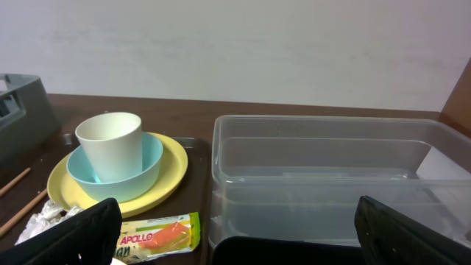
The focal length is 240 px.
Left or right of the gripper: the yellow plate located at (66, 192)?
left
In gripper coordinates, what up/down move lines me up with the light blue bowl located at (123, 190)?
down: 11.2 centimeters
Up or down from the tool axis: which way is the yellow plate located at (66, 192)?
down
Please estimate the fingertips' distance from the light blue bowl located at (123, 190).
approx. 23.5 centimeters
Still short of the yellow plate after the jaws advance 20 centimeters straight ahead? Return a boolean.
false
